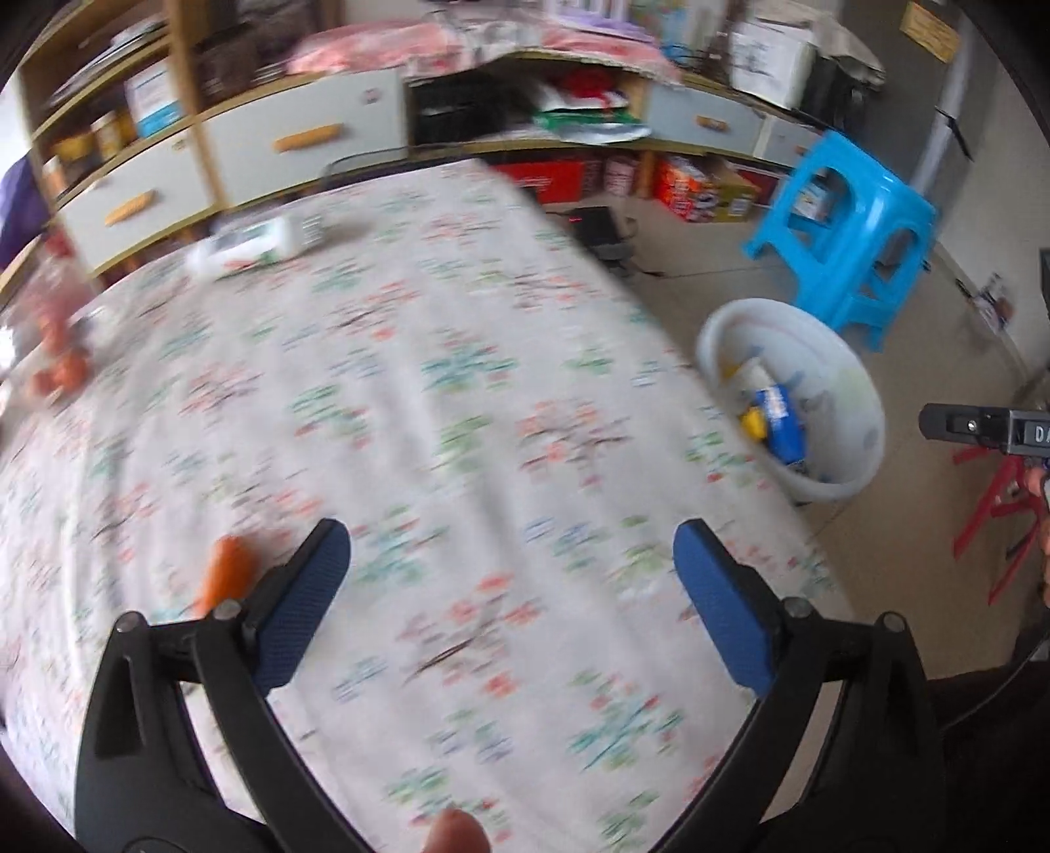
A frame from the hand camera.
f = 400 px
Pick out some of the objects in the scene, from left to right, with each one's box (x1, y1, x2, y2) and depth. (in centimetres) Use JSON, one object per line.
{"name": "white plastic bottle", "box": [185, 213, 324, 281], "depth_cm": 25.0}
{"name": "orange carrot", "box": [195, 535, 257, 617], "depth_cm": 13.7}
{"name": "white drawer", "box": [204, 69, 406, 205], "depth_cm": 53.6}
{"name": "red cardboard box", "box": [493, 160, 585, 204], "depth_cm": 89.1}
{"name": "black electronic device", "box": [563, 205, 633, 278], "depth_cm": 67.0}
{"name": "white drawer", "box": [646, 83, 765, 156], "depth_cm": 75.8}
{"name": "red cardboard box", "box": [654, 156, 719, 222], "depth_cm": 91.0}
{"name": "white trash bin", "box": [696, 299, 886, 502], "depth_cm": 29.1}
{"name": "white drawer", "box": [755, 116, 820, 167], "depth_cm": 84.8}

